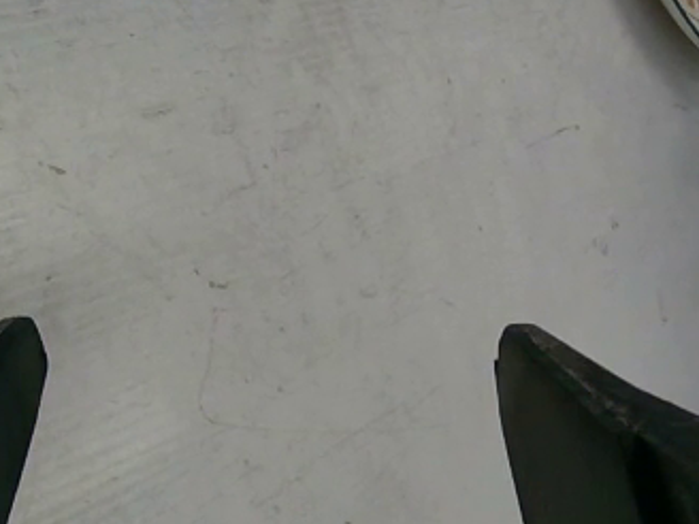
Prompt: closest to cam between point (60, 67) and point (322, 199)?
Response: point (60, 67)

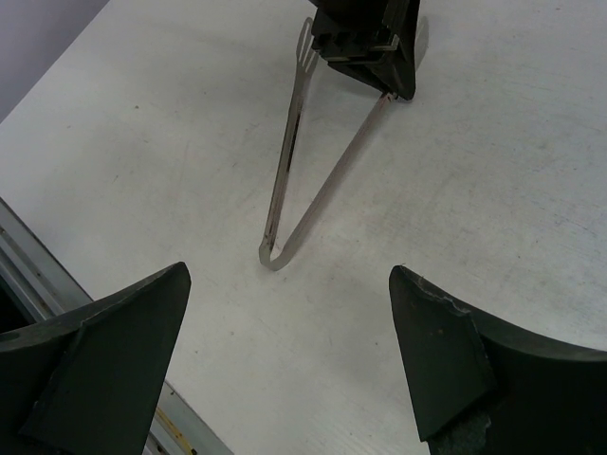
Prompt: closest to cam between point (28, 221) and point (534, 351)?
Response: point (534, 351)

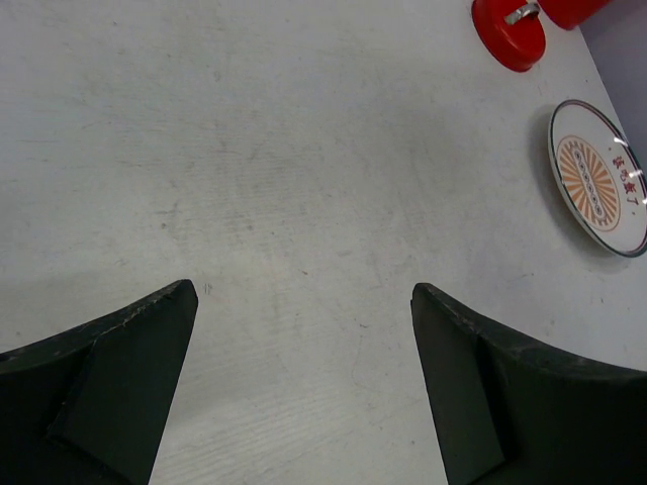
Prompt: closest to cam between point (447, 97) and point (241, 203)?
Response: point (241, 203)

